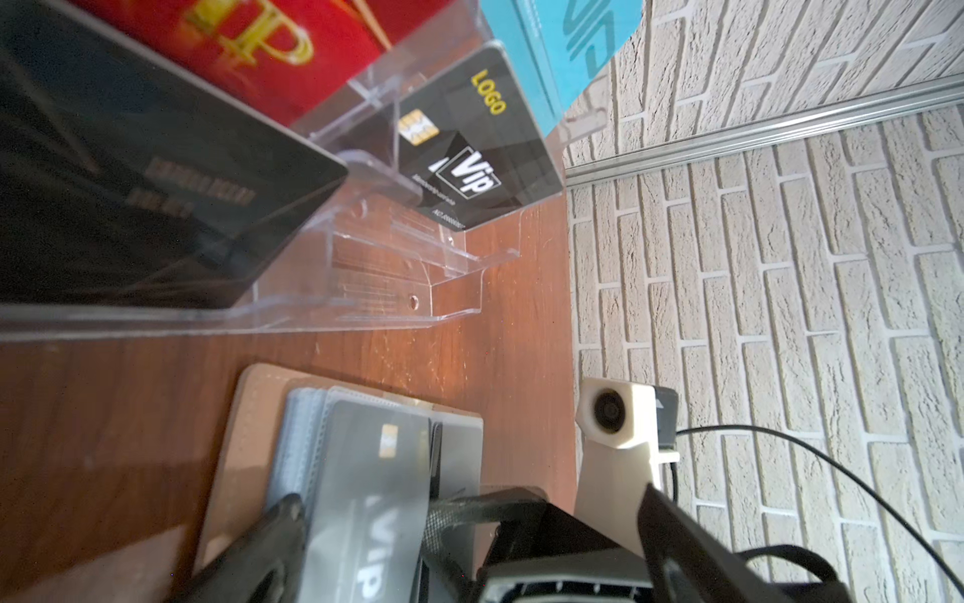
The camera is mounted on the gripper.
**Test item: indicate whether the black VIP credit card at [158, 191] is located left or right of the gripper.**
left

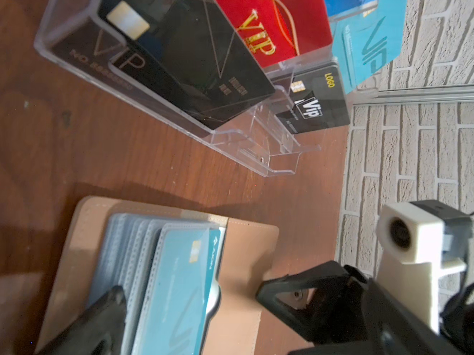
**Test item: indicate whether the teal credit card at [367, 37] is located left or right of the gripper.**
right

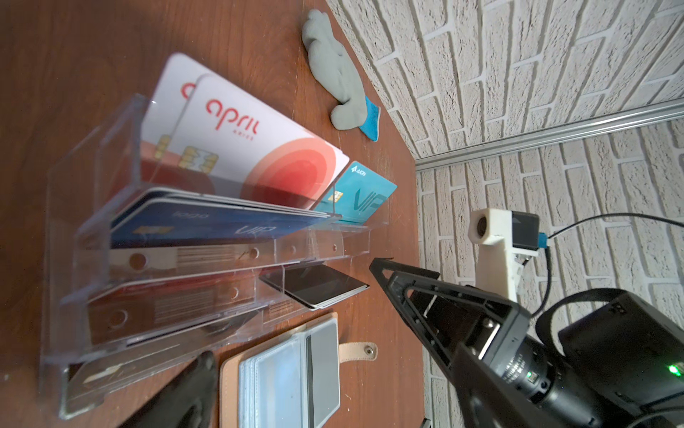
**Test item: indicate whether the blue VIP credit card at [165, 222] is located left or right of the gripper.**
left

